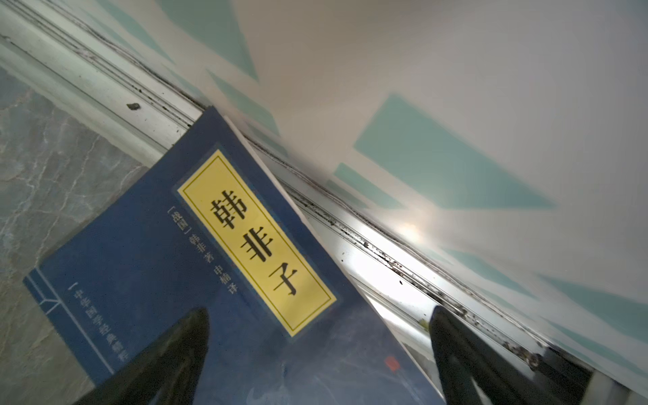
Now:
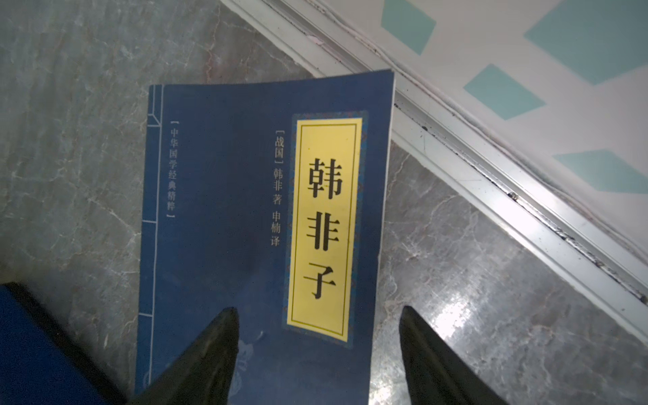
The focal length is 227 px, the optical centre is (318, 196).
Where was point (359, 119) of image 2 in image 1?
moved
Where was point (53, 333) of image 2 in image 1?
out of view
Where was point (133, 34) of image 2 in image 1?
out of view
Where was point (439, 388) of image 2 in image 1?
on the gripper
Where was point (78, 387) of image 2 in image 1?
out of view
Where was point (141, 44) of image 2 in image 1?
out of view
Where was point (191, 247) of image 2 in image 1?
out of view
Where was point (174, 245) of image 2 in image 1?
out of view
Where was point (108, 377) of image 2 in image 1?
out of view
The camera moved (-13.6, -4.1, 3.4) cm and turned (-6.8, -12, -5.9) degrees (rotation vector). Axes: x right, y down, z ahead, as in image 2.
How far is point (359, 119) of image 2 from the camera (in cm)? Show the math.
In image 1: it moved, so can't triangulate
Depth ~ 9.4 cm
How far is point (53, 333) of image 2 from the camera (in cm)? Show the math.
In image 1: out of view, so can't triangulate
Depth ~ 14.1 cm
